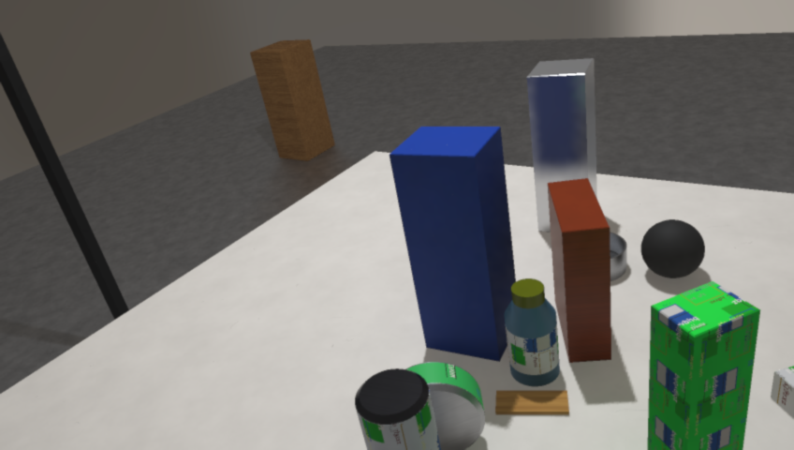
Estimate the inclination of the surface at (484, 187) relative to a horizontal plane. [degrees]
90°
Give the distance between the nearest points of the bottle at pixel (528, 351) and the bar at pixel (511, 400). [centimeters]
1.0cm
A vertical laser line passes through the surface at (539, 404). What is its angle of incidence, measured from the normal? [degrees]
0°
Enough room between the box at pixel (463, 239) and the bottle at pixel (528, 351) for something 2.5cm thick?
nope
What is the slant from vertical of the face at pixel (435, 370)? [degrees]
80°
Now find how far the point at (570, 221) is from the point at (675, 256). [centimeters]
18.6cm
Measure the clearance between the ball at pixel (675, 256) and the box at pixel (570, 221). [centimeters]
6.9cm
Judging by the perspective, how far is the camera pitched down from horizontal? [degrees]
27°
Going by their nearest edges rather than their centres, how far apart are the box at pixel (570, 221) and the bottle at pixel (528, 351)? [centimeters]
1.0cm
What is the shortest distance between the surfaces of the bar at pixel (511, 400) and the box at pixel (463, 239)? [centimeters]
4.5cm
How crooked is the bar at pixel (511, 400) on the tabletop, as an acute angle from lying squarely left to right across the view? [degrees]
10°
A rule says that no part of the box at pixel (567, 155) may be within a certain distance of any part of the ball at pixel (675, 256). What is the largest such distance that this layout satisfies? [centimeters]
9.6cm
